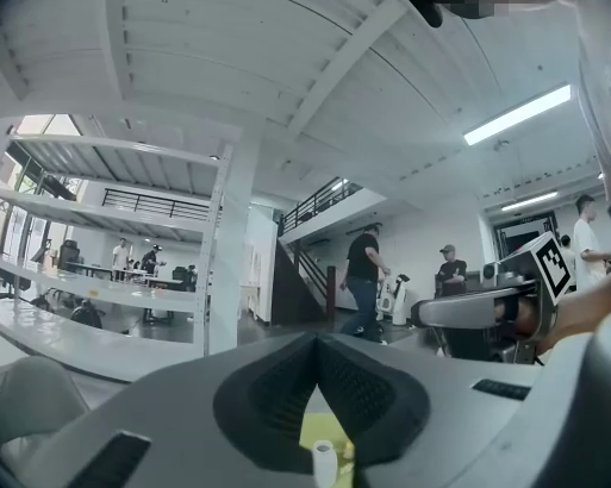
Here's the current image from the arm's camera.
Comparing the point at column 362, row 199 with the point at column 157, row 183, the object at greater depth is the point at column 362, row 199.
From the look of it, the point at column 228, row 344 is 1.28 m from the camera.
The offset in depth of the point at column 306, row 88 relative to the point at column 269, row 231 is -2.58 m.
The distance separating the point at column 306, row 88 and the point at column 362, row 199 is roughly 2.58 m.
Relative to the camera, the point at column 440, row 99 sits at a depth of 1.23 m.
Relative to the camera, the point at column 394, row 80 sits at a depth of 1.18 m.
